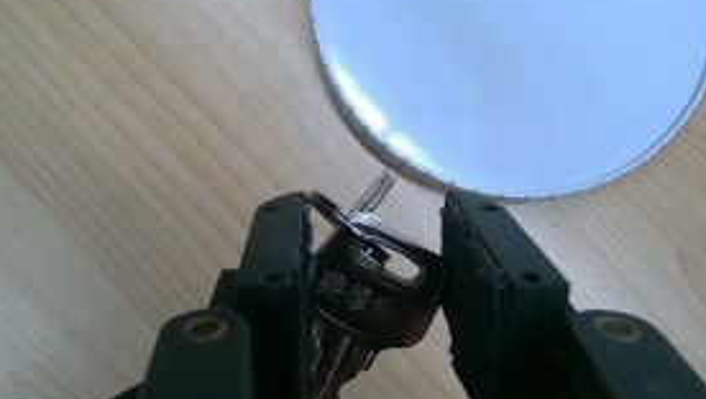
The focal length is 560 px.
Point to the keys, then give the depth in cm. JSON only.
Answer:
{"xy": [364, 303], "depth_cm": 10.3}

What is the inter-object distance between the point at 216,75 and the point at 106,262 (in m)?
0.091

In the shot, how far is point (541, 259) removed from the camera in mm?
81

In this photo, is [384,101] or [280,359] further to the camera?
[384,101]

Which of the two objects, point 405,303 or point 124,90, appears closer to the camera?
point 405,303

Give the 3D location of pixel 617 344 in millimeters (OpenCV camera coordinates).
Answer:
(32, 17, 68)

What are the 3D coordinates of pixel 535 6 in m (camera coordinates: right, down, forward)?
(0.076, -0.080, 0.235)

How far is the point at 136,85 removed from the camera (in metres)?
0.233

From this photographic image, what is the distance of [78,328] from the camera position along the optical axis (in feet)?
0.728

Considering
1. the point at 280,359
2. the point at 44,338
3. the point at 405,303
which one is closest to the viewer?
the point at 280,359

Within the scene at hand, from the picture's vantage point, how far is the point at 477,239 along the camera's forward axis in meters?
0.090

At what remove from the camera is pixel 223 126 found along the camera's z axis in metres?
0.233

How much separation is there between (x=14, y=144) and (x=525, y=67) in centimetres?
21.6

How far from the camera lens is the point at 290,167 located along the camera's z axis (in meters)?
0.232

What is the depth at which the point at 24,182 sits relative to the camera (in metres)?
0.227

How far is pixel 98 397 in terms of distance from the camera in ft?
0.720

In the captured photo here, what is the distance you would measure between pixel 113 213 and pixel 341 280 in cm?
15.8

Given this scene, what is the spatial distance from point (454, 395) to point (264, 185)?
0.378ft
